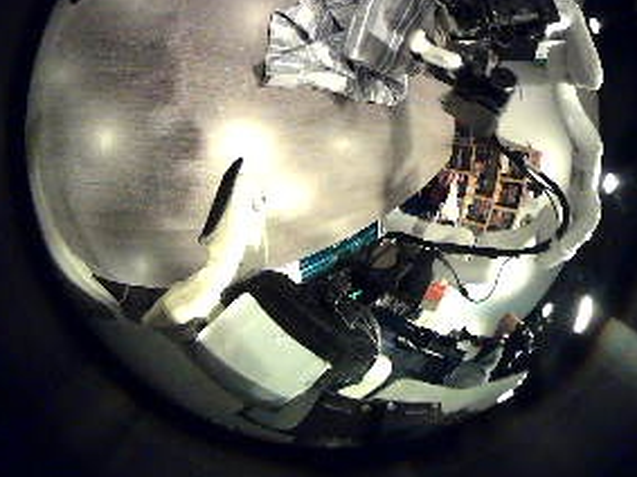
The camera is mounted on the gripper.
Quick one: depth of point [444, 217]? The depth is 1.527 m.
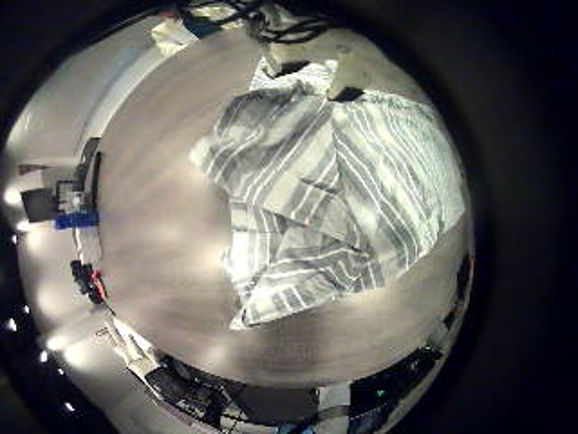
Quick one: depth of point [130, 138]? The depth is 0.283 m.
